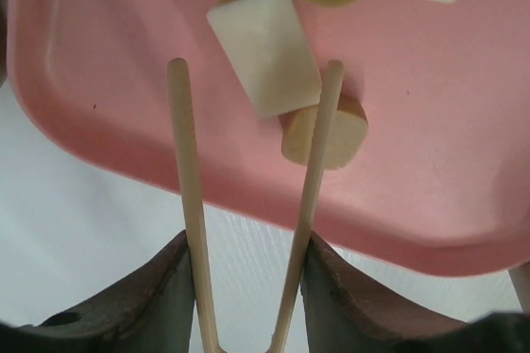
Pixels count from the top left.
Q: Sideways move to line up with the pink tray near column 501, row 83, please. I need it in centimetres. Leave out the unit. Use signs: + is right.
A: +8.0
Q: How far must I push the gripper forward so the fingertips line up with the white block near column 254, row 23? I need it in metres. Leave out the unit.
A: 0.015
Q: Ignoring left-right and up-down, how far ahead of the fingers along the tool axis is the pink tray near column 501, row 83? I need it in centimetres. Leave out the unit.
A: 2.5
